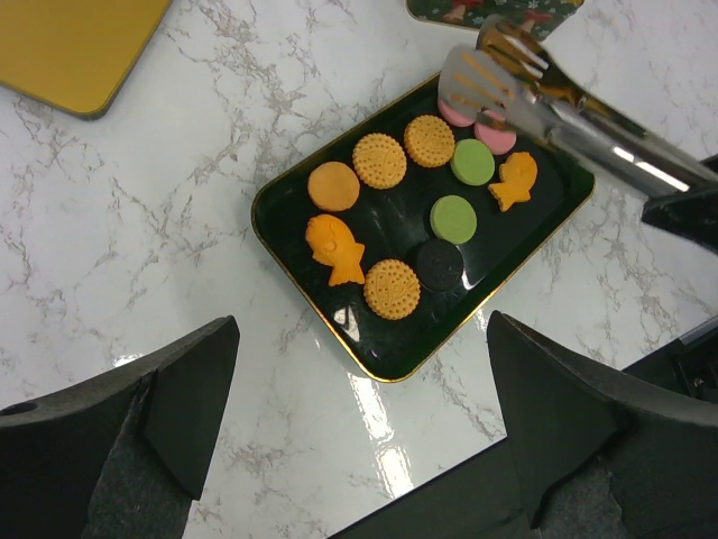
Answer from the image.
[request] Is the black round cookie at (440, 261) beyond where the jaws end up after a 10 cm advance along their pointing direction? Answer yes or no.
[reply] yes
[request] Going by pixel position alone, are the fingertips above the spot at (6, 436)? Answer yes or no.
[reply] yes
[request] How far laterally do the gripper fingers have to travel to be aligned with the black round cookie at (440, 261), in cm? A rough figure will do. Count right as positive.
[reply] 7
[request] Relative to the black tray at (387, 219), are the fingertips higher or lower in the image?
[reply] lower
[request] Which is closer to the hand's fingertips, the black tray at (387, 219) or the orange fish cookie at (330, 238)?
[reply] orange fish cookie
